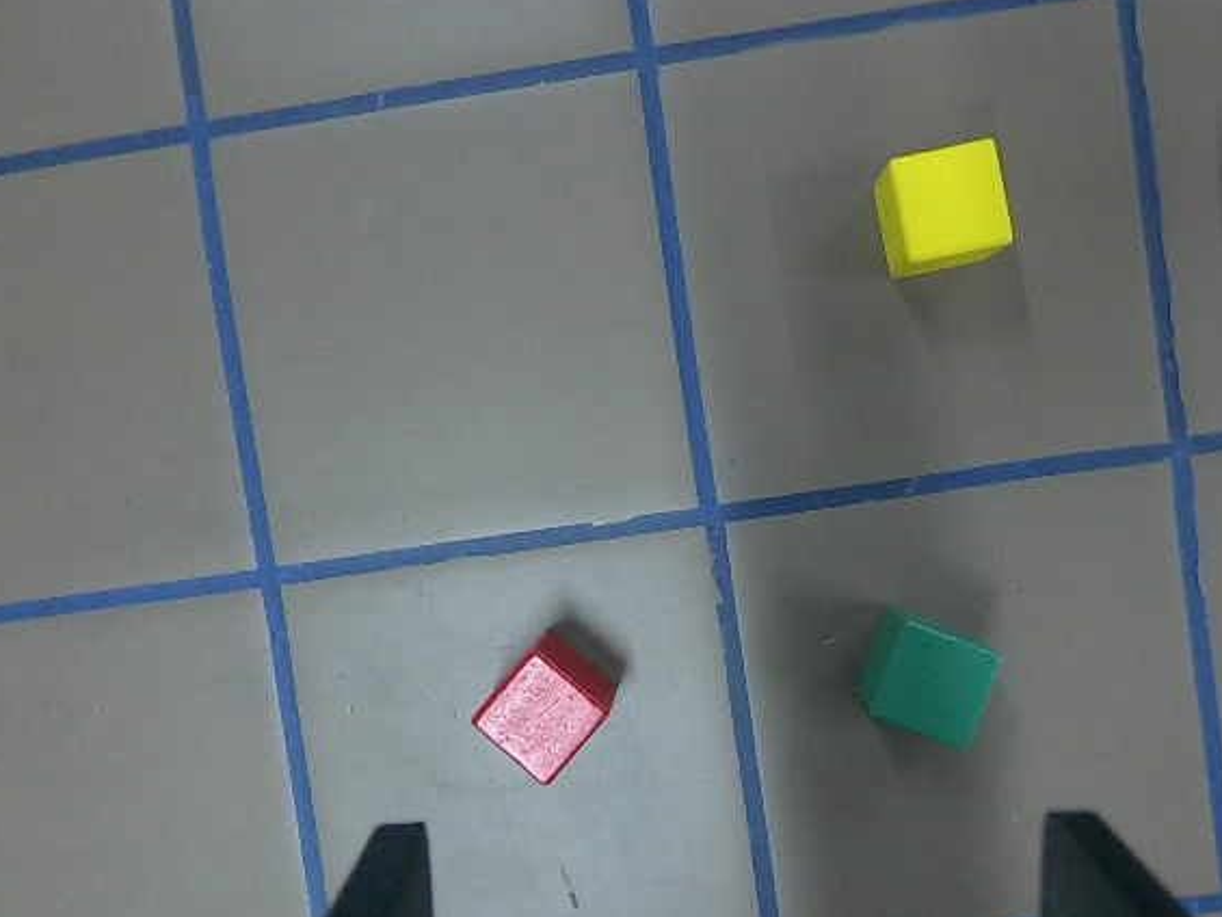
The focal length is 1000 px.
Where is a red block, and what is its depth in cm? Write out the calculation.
Location: (543, 714)
Edge pixels: (508, 755), (586, 662)
Apparent size = √((586 - 508)² + (755 - 662)²) = 121 px
Real size ≈ 6.0 cm
Depth = focal length · real size / apparent size = 1000 · 6.0 / 121 = 49.6 cm
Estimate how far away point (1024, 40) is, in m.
0.51
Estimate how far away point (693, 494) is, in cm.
52.6
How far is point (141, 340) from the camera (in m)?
0.54
